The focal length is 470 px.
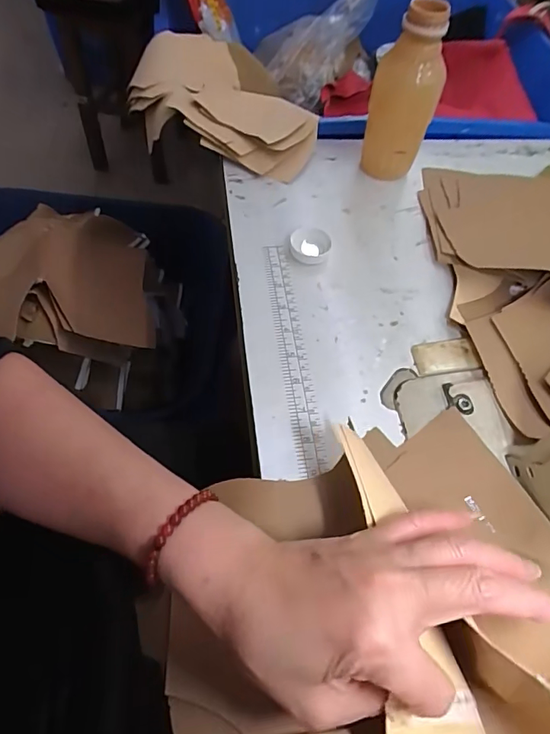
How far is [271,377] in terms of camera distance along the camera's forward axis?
37.5 cm

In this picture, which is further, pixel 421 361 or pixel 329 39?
pixel 329 39

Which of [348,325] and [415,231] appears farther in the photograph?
[415,231]

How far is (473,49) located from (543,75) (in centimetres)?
11.7

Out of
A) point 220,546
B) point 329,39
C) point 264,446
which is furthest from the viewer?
point 329,39

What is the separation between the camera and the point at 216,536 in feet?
0.77

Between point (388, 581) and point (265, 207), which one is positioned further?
point (265, 207)

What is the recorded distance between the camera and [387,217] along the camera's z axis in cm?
49.3

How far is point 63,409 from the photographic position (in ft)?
0.88

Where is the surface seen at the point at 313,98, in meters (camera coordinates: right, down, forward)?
(0.061, -0.431, 0.751)

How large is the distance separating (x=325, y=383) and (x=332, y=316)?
0.07m

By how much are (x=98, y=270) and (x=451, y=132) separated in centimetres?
57.8

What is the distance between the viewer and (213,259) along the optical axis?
89.1 centimetres

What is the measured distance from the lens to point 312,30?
772 millimetres

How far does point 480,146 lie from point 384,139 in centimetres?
18.0

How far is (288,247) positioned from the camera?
1.480 feet

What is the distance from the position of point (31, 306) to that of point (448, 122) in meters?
0.59

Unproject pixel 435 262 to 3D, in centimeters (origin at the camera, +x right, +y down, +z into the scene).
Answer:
(15.7, -10.2, 45.6)

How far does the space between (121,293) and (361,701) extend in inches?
27.90

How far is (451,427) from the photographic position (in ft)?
1.15

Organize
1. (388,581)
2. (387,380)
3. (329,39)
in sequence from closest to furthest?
(388,581) < (387,380) < (329,39)

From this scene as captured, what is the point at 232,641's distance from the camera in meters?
0.21

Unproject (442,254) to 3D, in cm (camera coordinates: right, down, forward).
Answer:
(16.1, -10.9, 44.9)
